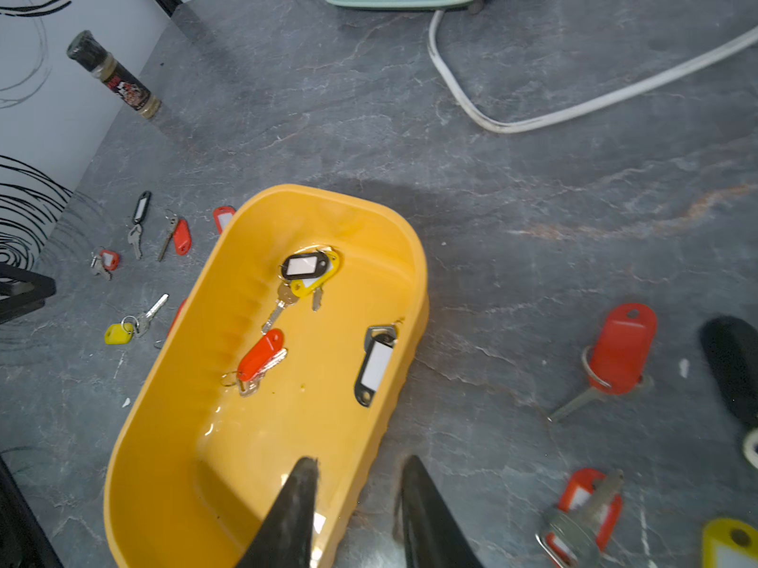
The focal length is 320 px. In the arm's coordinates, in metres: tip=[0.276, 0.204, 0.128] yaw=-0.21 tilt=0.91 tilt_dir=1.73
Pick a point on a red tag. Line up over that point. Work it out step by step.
Red tag: pixel (621, 350)
Where the gripper would land: (440, 438)
Offset right in the picture: about 0.099 m
Offset up in the picture: about 0.043 m
Picture right, in the arm's axes = (cos(yaw), sin(yaw)) = (cos(-0.21), sin(-0.21)) = (0.978, -0.208)
Picture up, in the arm's axes = (-sin(yaw), cos(yaw)) = (0.208, 0.978)
Move = offset right * picture right + offset up * picture up = 0.099 * (0.978, -0.208) + 0.043 * (0.208, 0.978) = (0.106, 0.021) m
Target = tip + move = (0.276, 0.204) + (0.106, 0.021) = (0.382, 0.225) m
Length of the move = sqrt(0.106^2 + 0.021^2) = 0.108 m
Already lined up (within 0.02 m)? 0.108 >= 0.02, so no
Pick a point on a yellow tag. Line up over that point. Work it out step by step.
Yellow tag: pixel (302, 287)
Where the gripper would land: (440, 438)
Offset right in the picture: about -0.104 m
Offset up in the picture: about 0.106 m
Picture right, in the arm's axes = (cos(yaw), sin(yaw)) = (cos(-0.21), sin(-0.21)) = (0.978, -0.208)
Picture up, in the arm's axes = (-sin(yaw), cos(yaw)) = (0.208, 0.978)
Move = offset right * picture right + offset up * picture up = -0.104 * (0.978, -0.208) + 0.106 * (0.208, 0.978) = (-0.080, 0.125) m
Target = tip + move = (0.276, 0.204) + (-0.080, 0.125) = (0.196, 0.329) m
Length of the move = sqrt((-0.080)^2 + 0.125^2) = 0.148 m
Already lined up (within 0.02 m)? 0.148 >= 0.02, so no
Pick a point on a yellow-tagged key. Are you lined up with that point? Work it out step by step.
Yellow-tagged key: pixel (119, 334)
Where the gripper would land: (440, 438)
Offset right in the picture: about -0.350 m
Offset up in the picture: about 0.088 m
Picture right, in the arm's axes = (cos(yaw), sin(yaw)) = (cos(-0.21), sin(-0.21)) = (0.978, -0.208)
Picture up, in the arm's axes = (-sin(yaw), cos(yaw)) = (0.208, 0.978)
Move = offset right * picture right + offset up * picture up = -0.350 * (0.978, -0.208) + 0.088 * (0.208, 0.978) = (-0.324, 0.159) m
Target = tip + move = (0.276, 0.204) + (-0.324, 0.159) = (-0.048, 0.363) m
Length of the move = sqrt((-0.324)^2 + 0.159^2) = 0.361 m
Lined up (within 0.02 m)? 0.361 >= 0.02, so no
